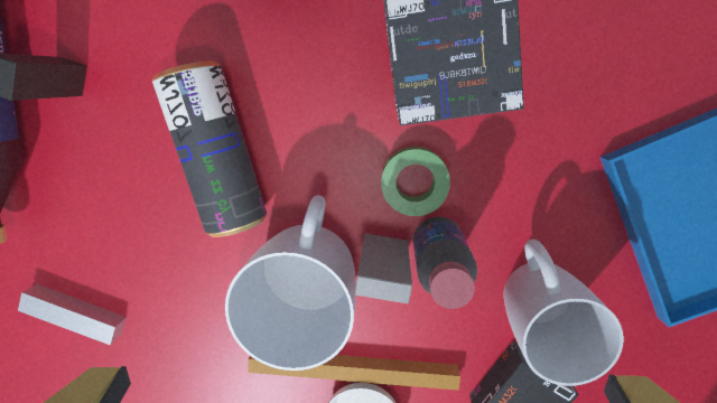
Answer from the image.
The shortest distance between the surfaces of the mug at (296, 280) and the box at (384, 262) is 0.5 cm.
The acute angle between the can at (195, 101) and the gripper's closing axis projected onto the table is 75 degrees.
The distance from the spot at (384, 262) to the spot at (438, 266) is 4.8 cm.
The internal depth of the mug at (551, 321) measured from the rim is 8.1 cm.
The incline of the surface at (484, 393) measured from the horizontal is 90 degrees.
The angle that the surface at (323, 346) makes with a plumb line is 1 degree.
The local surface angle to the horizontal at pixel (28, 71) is 90 degrees.
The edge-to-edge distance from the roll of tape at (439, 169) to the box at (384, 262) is 2.8 cm.
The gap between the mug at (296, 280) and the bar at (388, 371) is 4.3 cm.
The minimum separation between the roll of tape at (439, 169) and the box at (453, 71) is 3.5 cm.
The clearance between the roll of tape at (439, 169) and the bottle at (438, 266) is 1.0 cm.
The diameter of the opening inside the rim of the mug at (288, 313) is 9.2 cm.
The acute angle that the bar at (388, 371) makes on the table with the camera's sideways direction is 3 degrees.
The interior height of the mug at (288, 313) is 8.4 cm.
